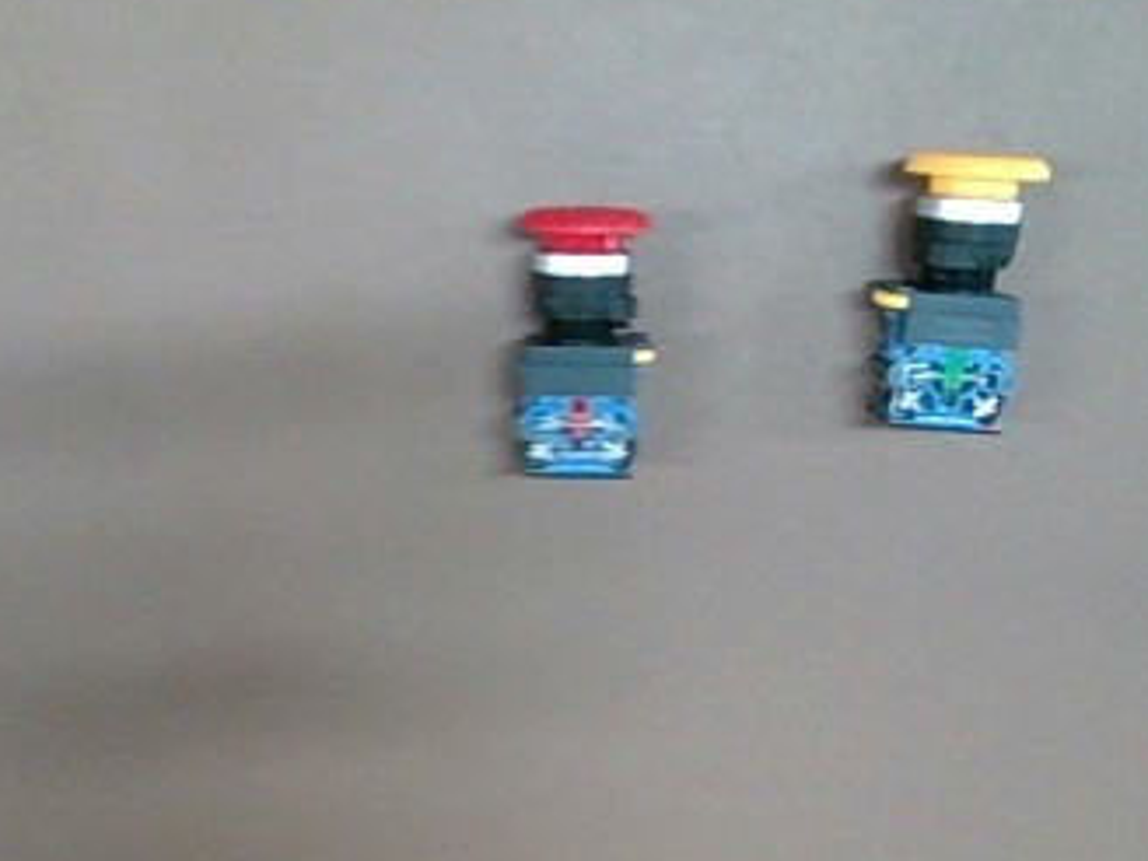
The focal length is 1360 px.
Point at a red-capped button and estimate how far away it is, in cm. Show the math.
Position in the image: (565, 225)
Endpoints: (523, 231), (649, 231)
Apparent size = 649 − 523 = 126 px
Real size ≈ 3.6 cm
Distance = focal length × real size / apparent size = 1360 × 3.6 / 126 = 38.9 cm
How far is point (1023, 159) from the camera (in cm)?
37.1
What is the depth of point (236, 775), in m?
0.467
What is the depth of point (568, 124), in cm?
40.2
